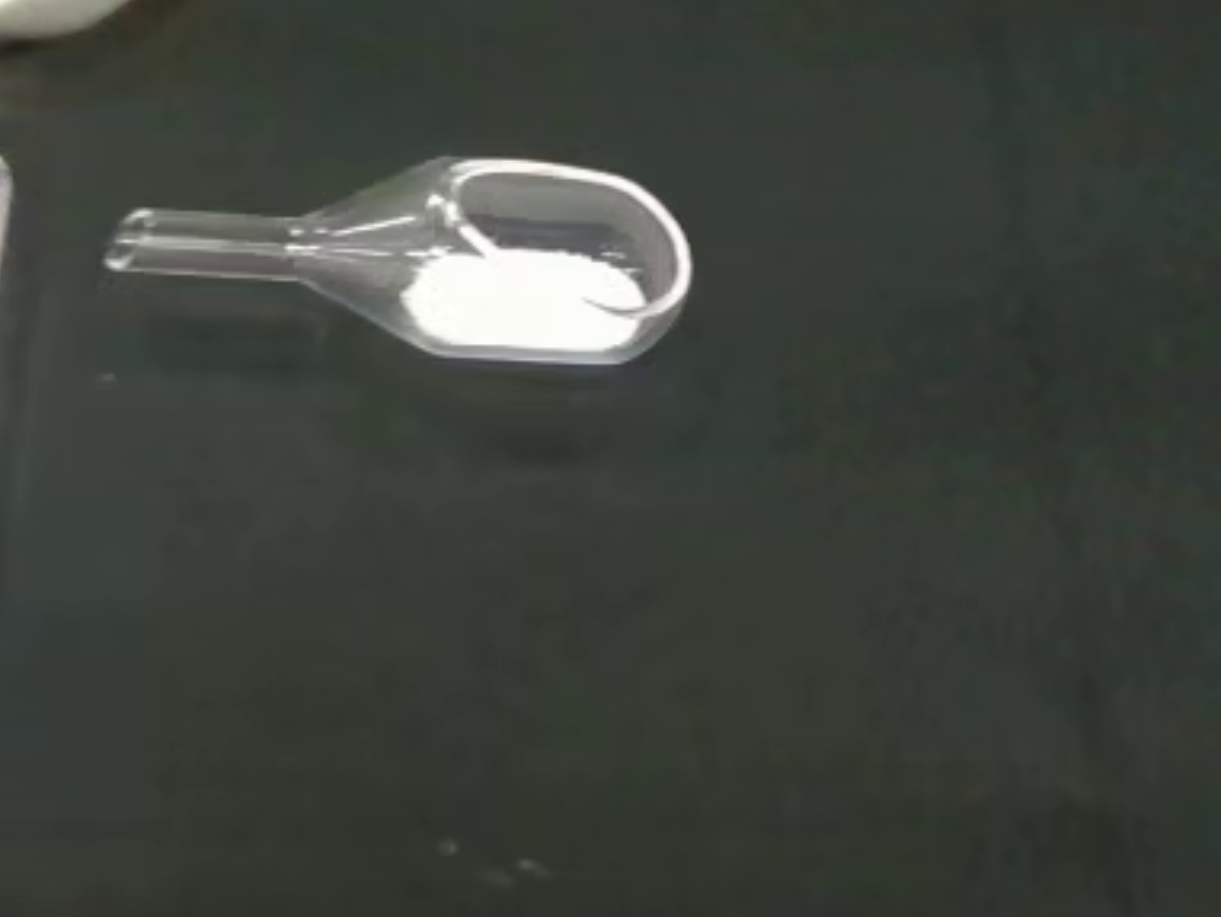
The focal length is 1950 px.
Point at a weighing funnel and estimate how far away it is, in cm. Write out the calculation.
Pixel: (487, 260)
Opposite edges: (113, 241), (691, 270)
Apparent size = sqrt((691 - 113)^2 + (270 - 241)^2) = 579 px
Physical size: about 11.0 cm
Distance = focal length * physical size / apparent size = 1950 * 11.0 / 579 = 37.0 cm
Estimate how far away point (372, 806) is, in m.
0.322
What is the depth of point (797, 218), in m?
0.384
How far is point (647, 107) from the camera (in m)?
0.396
